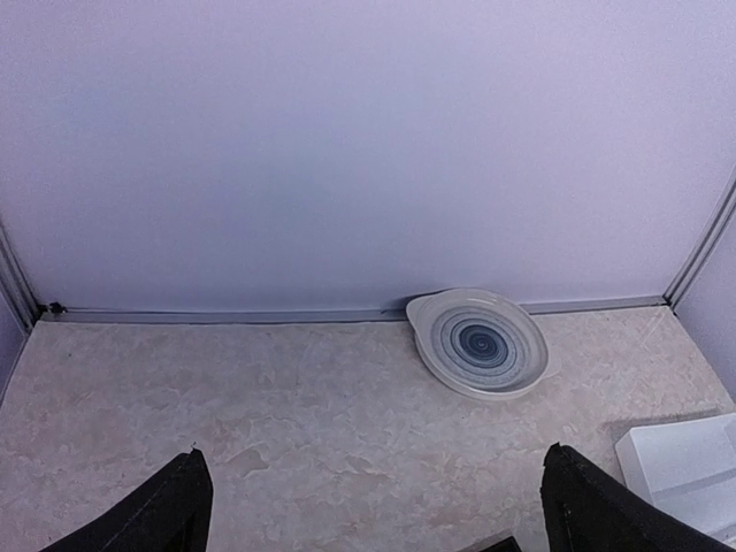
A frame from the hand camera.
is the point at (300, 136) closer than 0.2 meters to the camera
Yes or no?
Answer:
no
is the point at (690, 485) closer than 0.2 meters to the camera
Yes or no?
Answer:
no
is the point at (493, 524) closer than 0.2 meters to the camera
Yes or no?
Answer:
no
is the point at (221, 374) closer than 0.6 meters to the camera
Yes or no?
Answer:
yes
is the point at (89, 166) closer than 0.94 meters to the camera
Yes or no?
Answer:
yes
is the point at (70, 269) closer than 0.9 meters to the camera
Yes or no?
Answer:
yes
